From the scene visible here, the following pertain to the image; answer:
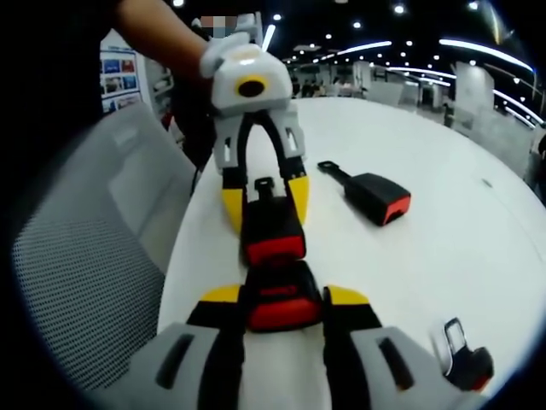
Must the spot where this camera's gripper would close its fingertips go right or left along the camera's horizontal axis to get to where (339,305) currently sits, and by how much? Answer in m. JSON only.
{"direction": "right", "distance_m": 0.028}

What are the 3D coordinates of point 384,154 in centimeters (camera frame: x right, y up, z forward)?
(21.7, 11.6, 31.4)

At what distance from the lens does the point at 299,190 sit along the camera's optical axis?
17.9 centimetres

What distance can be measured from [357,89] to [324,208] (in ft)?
18.442

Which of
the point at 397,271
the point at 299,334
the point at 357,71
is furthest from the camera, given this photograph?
the point at 357,71

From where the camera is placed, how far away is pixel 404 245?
14.7cm

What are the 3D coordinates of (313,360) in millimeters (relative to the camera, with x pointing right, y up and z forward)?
(23, -98, 86)

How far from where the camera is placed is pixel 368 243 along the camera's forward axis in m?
0.158

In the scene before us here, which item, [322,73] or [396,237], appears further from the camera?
[322,73]

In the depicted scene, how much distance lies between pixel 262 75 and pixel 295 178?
0.103 m

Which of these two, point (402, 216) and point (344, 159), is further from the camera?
point (344, 159)

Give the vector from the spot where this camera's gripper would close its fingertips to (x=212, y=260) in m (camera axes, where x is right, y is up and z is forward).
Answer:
(-0.069, 0.014, 0.038)

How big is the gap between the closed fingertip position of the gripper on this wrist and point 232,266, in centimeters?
5.7

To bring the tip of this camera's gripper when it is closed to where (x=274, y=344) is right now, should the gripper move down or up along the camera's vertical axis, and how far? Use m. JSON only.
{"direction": "down", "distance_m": 0.030}

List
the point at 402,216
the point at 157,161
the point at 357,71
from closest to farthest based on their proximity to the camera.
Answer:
the point at 402,216, the point at 157,161, the point at 357,71

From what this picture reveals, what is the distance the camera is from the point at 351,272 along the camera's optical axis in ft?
0.450

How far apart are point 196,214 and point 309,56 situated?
22.321 feet

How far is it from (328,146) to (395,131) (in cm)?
31.7

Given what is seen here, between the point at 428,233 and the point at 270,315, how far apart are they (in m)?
0.186

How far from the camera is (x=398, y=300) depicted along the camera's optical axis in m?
0.108

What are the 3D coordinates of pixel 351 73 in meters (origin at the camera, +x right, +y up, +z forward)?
(2.349, 4.460, 4.298)

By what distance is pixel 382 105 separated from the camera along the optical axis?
1.015m

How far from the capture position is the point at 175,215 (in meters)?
0.237

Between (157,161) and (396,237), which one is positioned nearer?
(396,237)

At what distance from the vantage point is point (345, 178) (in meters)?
0.234

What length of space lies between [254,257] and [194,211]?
14.0 centimetres

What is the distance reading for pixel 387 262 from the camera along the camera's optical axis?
0.137 metres
